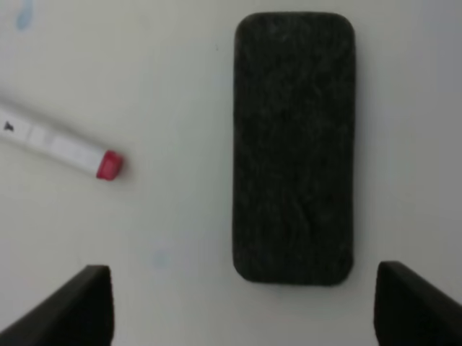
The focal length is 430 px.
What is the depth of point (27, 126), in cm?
18.6
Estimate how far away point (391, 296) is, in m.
0.109
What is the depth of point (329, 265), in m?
0.186
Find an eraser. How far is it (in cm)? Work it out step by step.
Position in the image: (294, 147)
Edges: (233, 148), (353, 149)
Size in the image = sqrt((353 - 233)**2 + (149 - 148)**2) = 120 px
True size ~ 5.0 cm
Distance = focal length * true size / size in the image = 430 * 5.0 / 120 = 17.9 cm
